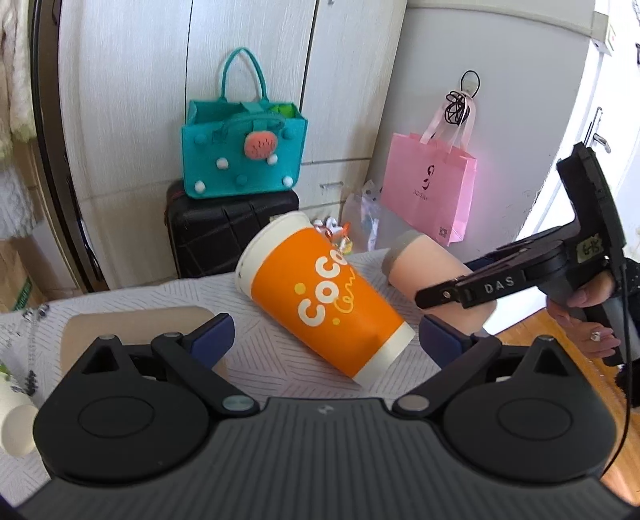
The teal bag at 239,149 or the orange cup, which one is longer in real life?
Options: the orange cup | the teal bag

the teal bag

Given that the teal bag at 239,149 won't move, must the pink bag at 430,176 go left or right to reach it?
Options: left | right

left

For the black suitcase at 210,232 to end up horizontally centred in the image, which way sideways does it need to move?
Options: left | right

right

In this photo, would you say the teal bag at 239,149 is down or up from the black suitcase at 210,232?
Options: down | up

up

Which way along the image's horizontal axis does the pink bag at 430,176 need to go to meet the orange cup? Reply with left or right.
Options: right | left

left

The orange cup stays put; to reach it, must the black suitcase at 210,232 move farther from the camera or closer to it?
Options: closer | farther

closer

Which direction on screen, down or up, brings the orange cup to the pink bag at 430,176?
Options: up | down

up

